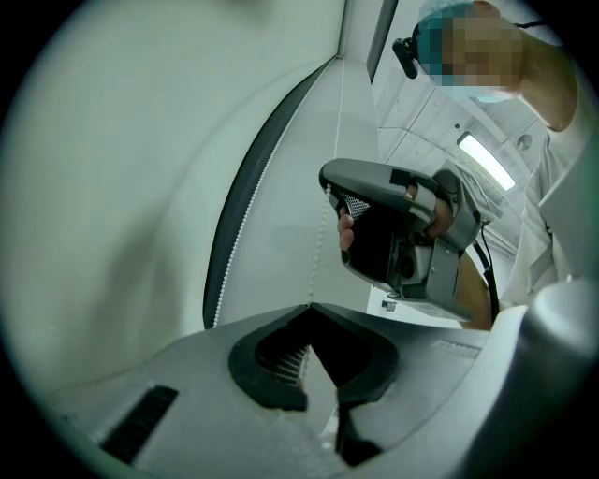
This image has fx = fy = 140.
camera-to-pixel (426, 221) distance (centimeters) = 10
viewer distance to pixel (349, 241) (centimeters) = 13
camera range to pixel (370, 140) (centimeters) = 28
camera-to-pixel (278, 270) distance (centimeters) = 21
